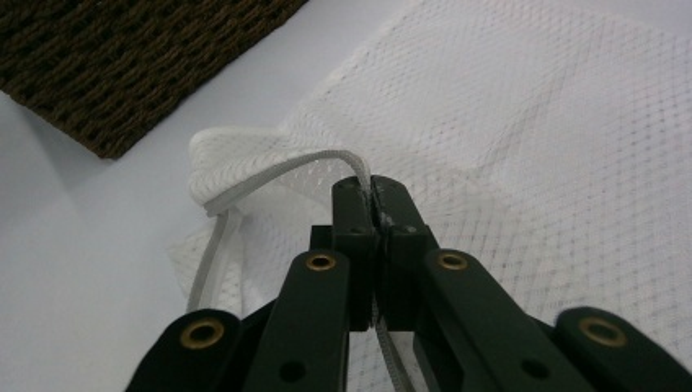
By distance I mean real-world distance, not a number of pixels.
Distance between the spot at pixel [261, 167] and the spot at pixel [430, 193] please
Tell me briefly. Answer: Around 9.5 cm.
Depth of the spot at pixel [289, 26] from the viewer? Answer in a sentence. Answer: The camera is 31.6 cm from the spot at pixel [289, 26].
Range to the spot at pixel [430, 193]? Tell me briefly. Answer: 20.2 cm.
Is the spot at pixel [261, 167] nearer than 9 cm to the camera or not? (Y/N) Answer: N.
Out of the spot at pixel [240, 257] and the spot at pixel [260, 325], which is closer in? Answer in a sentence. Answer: The closer one is the spot at pixel [260, 325].
